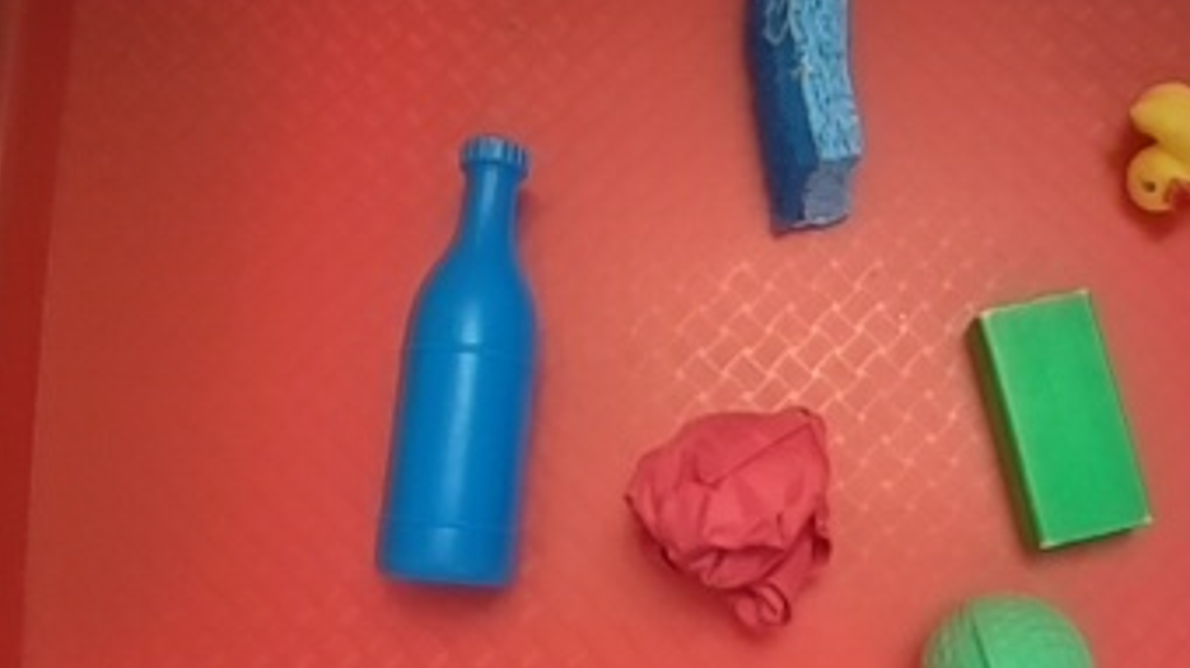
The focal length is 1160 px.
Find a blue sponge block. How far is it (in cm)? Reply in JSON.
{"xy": [806, 75], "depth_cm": 29.1}
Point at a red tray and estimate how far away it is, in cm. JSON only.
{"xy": [215, 659], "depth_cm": 29.7}
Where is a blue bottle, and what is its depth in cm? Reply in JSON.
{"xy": [463, 393], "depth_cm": 28.3}
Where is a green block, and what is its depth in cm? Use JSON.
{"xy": [1062, 421], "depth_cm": 29.6}
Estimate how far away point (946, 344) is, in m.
0.313
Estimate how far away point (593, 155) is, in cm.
31.4
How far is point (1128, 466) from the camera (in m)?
0.296
